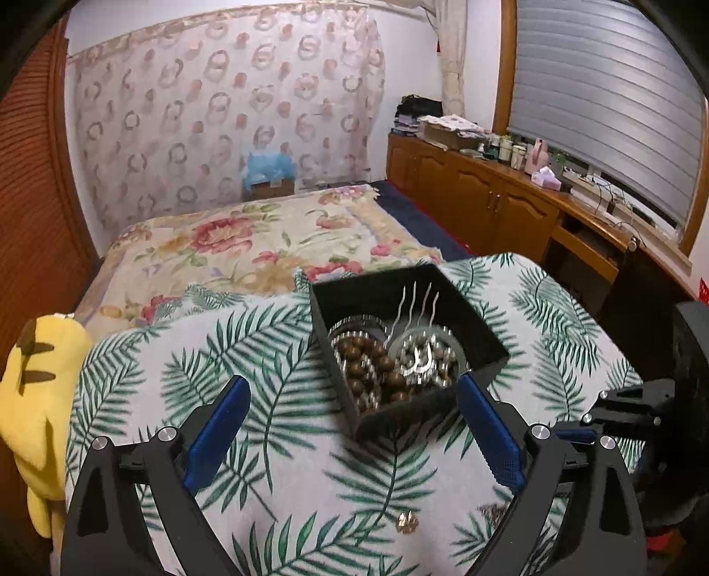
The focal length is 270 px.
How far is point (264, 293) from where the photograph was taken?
0.710 meters

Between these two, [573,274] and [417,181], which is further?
[417,181]

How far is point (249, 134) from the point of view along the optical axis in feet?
5.041

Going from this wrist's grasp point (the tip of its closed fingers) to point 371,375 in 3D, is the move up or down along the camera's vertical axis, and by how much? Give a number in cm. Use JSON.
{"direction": "down", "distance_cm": 2.1}

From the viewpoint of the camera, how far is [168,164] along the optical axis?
53.79 inches

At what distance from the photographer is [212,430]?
75mm

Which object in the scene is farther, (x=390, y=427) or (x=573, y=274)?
(x=573, y=274)

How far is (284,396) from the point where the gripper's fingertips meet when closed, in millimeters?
109

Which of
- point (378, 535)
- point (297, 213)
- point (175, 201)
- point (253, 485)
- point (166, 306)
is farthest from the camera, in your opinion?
point (175, 201)

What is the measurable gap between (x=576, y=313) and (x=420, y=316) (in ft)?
0.851

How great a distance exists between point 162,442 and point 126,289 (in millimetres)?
909

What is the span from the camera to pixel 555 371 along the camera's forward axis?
9.19 inches

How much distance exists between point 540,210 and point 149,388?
4.786ft

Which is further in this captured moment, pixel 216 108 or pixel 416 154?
pixel 416 154

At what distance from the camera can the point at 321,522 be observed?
139 mm

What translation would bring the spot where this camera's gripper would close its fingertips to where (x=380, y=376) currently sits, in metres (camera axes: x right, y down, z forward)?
(0.020, 0.020, 0.065)

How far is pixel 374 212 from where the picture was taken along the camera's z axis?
1160 mm

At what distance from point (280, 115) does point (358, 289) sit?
6.223ft

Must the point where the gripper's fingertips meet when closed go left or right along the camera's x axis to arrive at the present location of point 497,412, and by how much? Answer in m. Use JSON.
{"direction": "right", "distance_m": 0.050}

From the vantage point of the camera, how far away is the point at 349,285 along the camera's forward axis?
24.3cm

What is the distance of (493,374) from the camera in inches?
7.57

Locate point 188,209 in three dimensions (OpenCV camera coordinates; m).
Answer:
(-1.204, -0.668, 1.633)

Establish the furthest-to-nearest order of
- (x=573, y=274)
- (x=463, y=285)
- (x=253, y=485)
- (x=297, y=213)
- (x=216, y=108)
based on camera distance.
(x=216, y=108) > (x=573, y=274) > (x=297, y=213) > (x=463, y=285) > (x=253, y=485)

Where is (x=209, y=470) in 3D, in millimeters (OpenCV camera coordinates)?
(-47, 55, 67)

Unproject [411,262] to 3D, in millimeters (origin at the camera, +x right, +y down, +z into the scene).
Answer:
(181, -123, 845)

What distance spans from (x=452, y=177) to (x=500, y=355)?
5.289ft

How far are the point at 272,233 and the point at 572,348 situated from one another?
100.0cm
